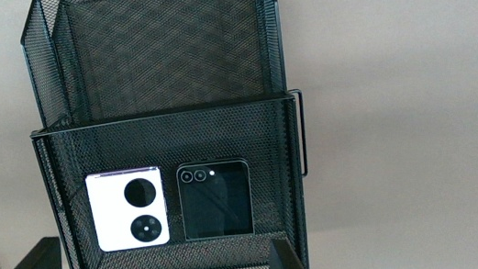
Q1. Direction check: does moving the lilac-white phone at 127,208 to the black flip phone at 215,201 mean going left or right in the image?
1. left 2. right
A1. 2

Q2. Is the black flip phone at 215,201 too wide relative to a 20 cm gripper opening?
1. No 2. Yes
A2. 1

